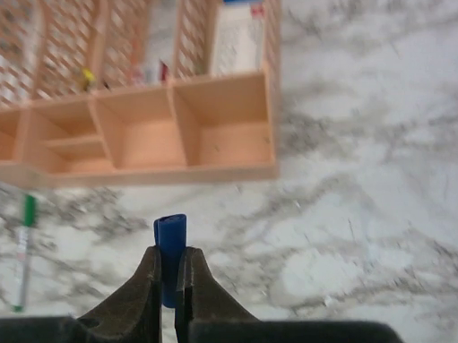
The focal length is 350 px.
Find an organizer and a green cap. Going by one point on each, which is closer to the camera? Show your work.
Organizer: at (41, 129), depth ≈ 37.3 cm
Green cap: at (30, 210), depth ≈ 43.0 cm
Compare the depths: 37.3 < 43.0
Closer: organizer
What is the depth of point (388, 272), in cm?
29.3
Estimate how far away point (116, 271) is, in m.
0.38
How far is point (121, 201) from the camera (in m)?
0.40
